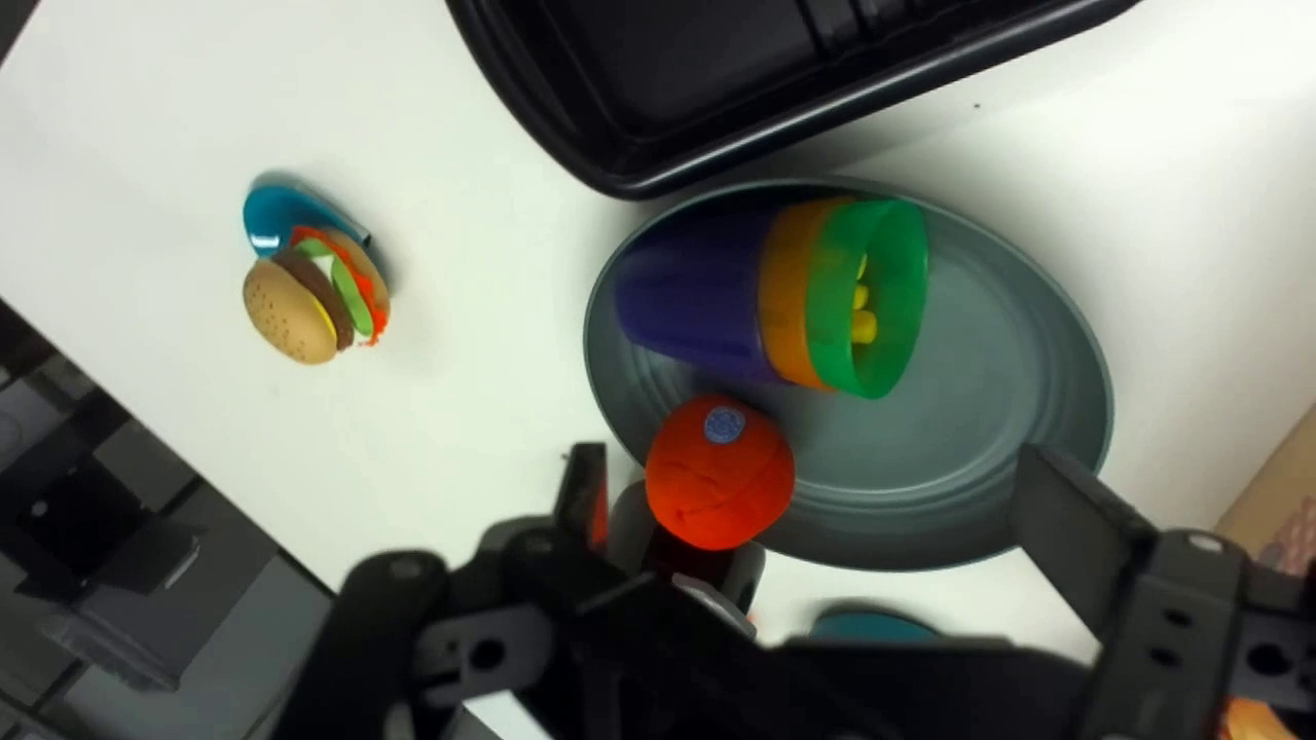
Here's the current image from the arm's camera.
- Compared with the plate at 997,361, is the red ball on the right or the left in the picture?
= left
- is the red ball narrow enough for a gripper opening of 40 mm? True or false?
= false
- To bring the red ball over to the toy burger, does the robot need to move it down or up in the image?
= up
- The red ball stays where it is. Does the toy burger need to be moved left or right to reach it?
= right
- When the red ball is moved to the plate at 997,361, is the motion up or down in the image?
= up
